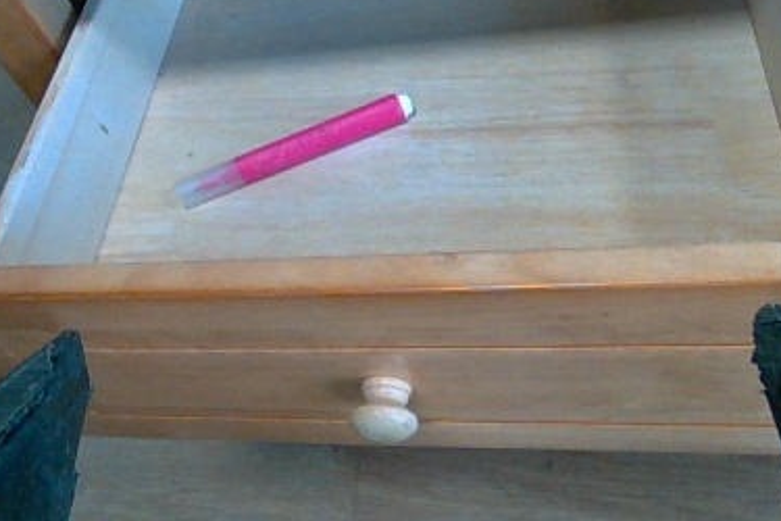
[request] Need the left-right offset of the pink marker at (296, 151) wrt the fingertips. Answer in centimeters. A rough figure will do.
[reply] left by 3
[request] Wrist camera view: which way, up or down, to aim the gripper at the round knob at (384, 409)?
[reply] down
[request] With 50 centimeters more along my pointing direction, would I still be short of the pink marker at (296, 151)?
[reply] no
[request] distance gripper fingertips→the open drawer at (384, 292) (centimeters)? A rough figure will do. Leave out the unit.
[reply] 16
